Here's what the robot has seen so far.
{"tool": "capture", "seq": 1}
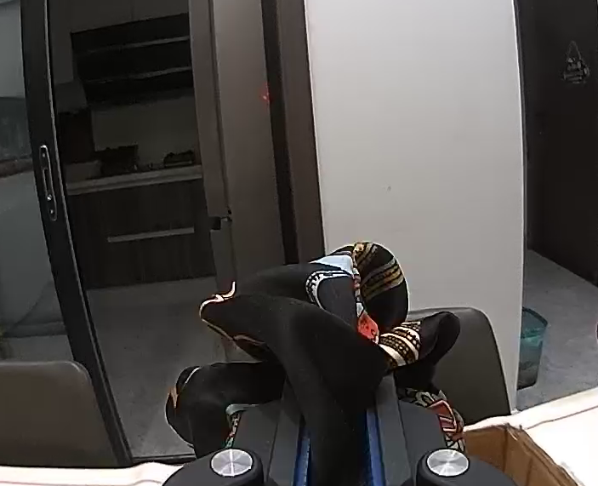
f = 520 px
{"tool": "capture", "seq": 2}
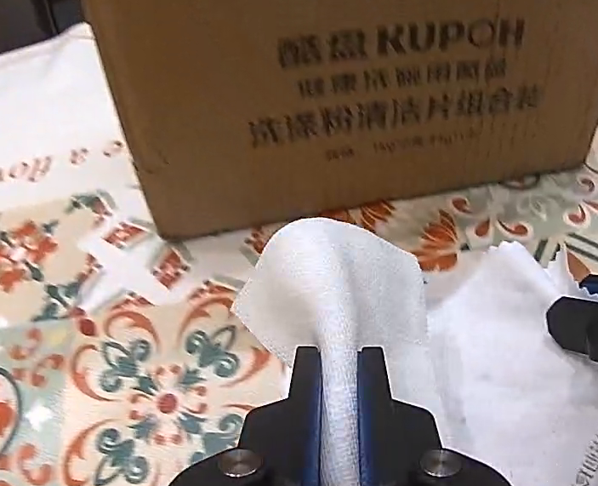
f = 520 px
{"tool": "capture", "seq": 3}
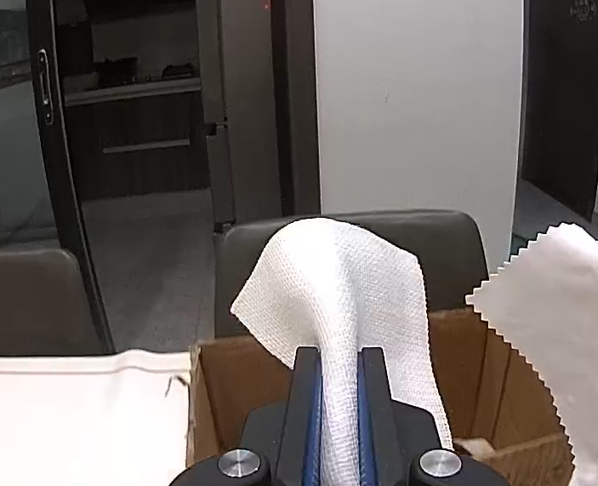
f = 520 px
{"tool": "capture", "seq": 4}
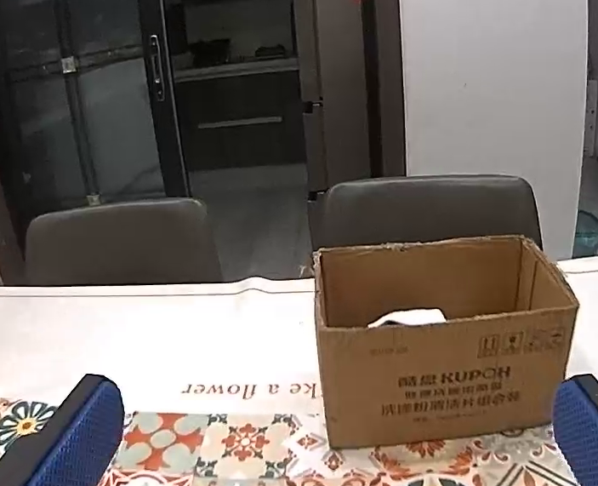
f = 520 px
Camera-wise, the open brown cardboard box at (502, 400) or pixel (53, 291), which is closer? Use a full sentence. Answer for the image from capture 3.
Comparing how far the open brown cardboard box at (502, 400) and pixel (53, 291) are from the camera, the nearer is the open brown cardboard box at (502, 400).
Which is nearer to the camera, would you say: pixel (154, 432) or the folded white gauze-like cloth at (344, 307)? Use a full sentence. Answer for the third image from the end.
Of the two, pixel (154, 432) and the folded white gauze-like cloth at (344, 307), the one nearest the camera is the folded white gauze-like cloth at (344, 307).
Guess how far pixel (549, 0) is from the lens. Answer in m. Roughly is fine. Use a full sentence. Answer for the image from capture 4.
Seen from the camera, pixel (549, 0) lies at a depth of 1.3 m.
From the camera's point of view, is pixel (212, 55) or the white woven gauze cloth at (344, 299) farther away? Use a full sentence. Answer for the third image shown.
Between the white woven gauze cloth at (344, 299) and pixel (212, 55), the one lying at greater depth is pixel (212, 55).
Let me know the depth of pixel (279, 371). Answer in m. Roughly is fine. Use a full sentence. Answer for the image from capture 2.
The depth of pixel (279, 371) is 0.2 m.
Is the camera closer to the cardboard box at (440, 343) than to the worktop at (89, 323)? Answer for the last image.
Yes
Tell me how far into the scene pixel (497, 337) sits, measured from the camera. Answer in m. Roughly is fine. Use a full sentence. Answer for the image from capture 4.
The depth of pixel (497, 337) is 0.4 m.
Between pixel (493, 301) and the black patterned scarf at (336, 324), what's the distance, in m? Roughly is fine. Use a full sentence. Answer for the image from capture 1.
The estimated distance from the black patterned scarf at (336, 324) to pixel (493, 301) is 1.5 m.
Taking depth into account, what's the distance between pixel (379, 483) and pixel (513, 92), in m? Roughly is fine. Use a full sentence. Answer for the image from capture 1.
The straight-line distance between pixel (379, 483) and pixel (513, 92) is 1.4 m.
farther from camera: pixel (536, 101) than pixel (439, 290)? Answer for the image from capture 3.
Yes
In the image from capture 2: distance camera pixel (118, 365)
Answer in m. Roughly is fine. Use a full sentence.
Pixel (118, 365) sits 0.2 m from the camera.
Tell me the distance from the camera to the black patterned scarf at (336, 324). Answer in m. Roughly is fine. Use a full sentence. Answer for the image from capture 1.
In camera coordinates, the black patterned scarf at (336, 324) has a depth of 0.1 m.
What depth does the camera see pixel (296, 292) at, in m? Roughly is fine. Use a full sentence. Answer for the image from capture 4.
From where the picture was taken, pixel (296, 292) is about 0.8 m away.
